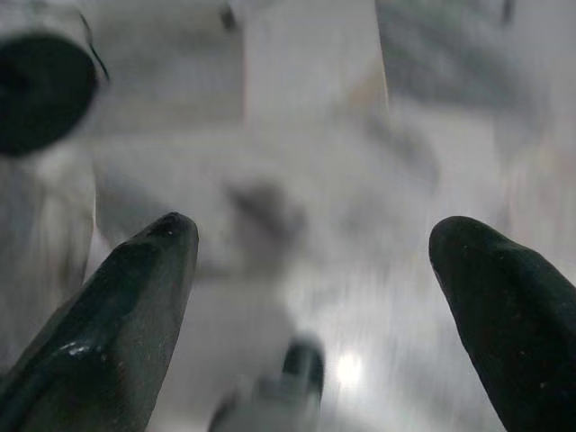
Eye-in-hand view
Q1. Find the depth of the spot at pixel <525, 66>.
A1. Maybe 78.7 centimetres.

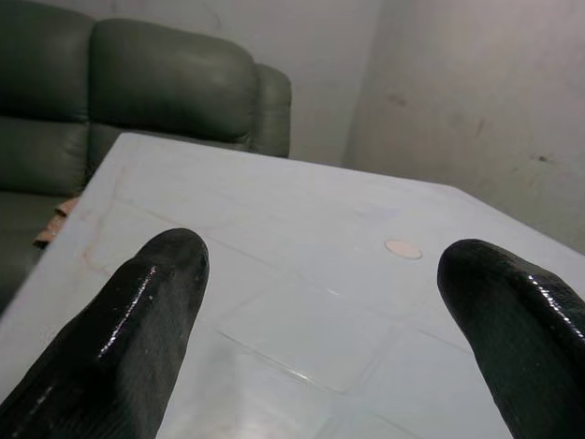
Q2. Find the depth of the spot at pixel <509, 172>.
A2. Maybe 96.5 centimetres.

